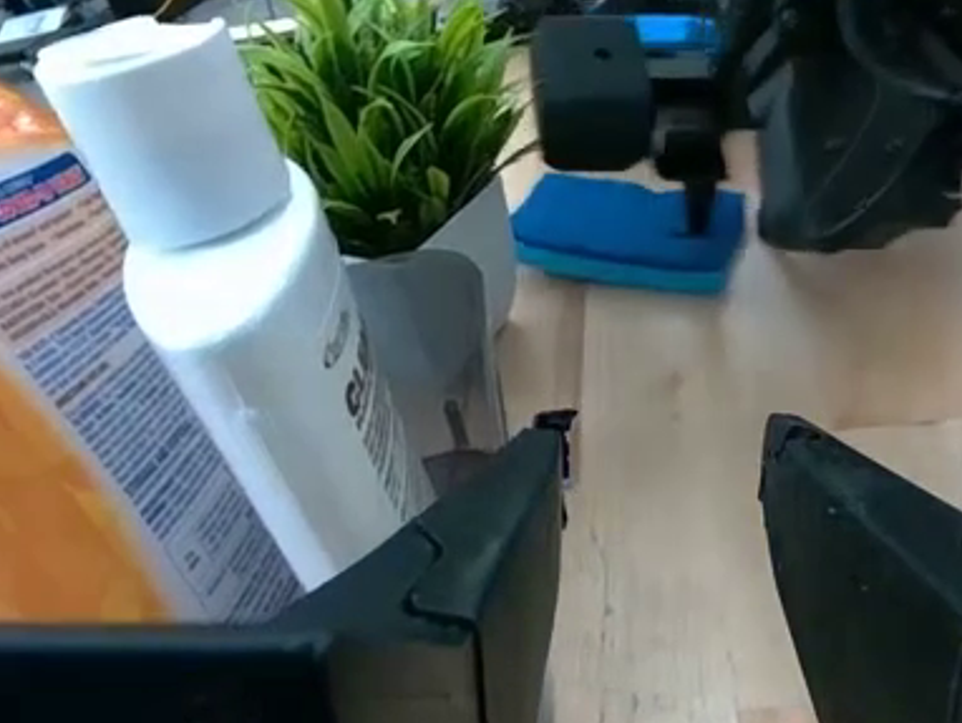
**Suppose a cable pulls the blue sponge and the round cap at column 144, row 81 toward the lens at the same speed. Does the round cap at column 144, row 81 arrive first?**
Yes

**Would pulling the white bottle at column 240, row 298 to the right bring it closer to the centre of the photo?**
Yes

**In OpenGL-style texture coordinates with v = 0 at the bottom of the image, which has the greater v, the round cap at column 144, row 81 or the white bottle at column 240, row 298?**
The round cap

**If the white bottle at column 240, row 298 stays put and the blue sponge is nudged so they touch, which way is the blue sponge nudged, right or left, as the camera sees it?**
Left

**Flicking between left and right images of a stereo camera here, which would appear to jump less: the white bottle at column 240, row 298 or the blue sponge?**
The blue sponge

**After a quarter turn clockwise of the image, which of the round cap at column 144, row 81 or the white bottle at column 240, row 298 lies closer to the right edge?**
The round cap

